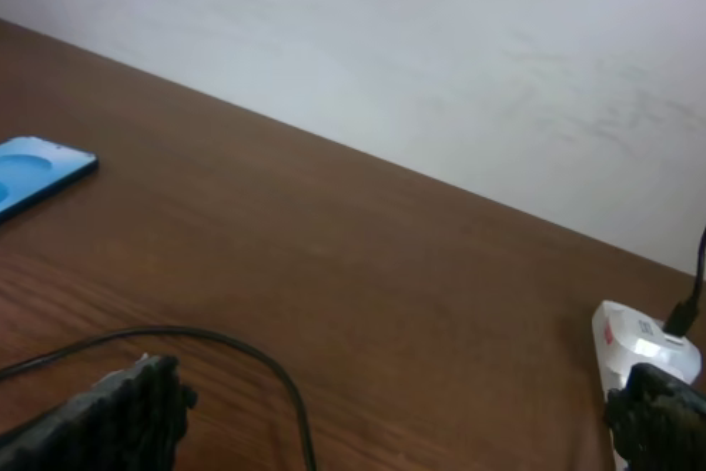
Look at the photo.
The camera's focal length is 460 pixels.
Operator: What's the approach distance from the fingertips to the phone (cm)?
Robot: 27.9 cm more.
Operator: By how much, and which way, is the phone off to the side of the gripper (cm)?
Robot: My estimate is 32.3 cm left.
